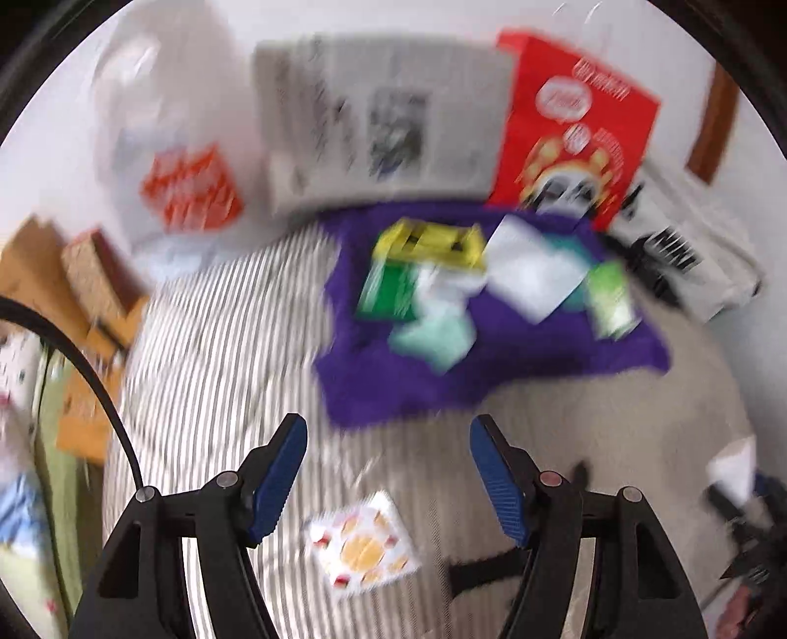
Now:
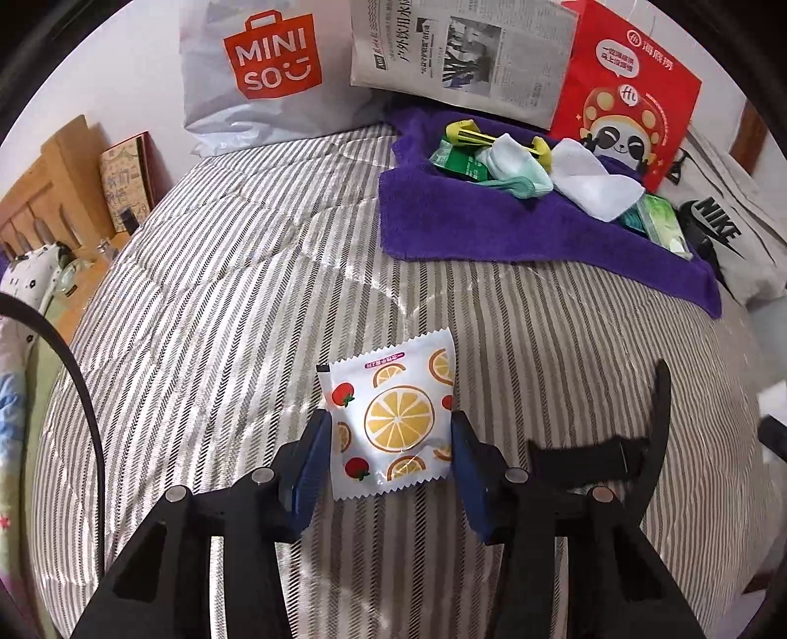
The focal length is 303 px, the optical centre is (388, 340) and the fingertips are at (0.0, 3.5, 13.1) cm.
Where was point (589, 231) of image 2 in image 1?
[521, 350]
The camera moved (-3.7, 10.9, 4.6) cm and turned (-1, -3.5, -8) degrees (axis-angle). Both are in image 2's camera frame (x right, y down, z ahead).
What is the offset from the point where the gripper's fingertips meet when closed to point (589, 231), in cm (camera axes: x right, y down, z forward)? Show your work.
Same point in image 1: (521, 350)
Lens distortion: too large to triangulate
Depth ≈ 17.5 cm
Right of the camera ≈ 14.7 cm
Down from the camera ≈ -8.0 cm
From the fingertips = (right, down, depth) − fingertips = (14.7, -8.0, 17.5) − (0.0, 3.5, 13.1) = (14.7, -11.5, 4.4) cm
Would the fingertips close on that exact spot? no
